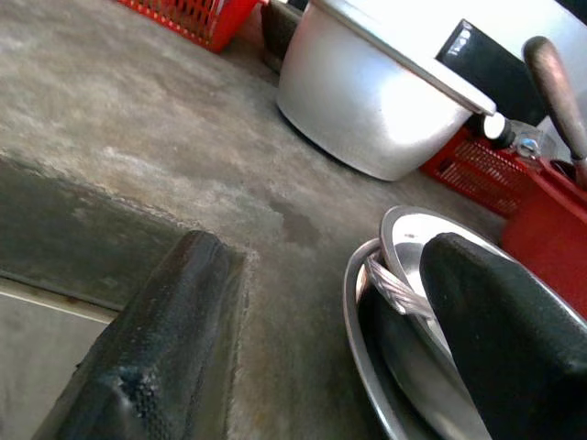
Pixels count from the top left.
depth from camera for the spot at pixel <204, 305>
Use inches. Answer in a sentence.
The camera depth at the spot at pixel <204, 305> is 2.9 inches.
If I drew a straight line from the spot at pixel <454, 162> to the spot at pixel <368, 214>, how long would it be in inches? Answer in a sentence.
The distance from the spot at pixel <454, 162> to the spot at pixel <368, 214> is 10.8 inches.
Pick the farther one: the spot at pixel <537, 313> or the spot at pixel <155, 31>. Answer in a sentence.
As for the spot at pixel <537, 313> and the spot at pixel <155, 31>, the farther away is the spot at pixel <155, 31>.
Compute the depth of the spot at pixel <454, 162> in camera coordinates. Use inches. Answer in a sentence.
The camera's distance to the spot at pixel <454, 162> comes out to 20.8 inches.
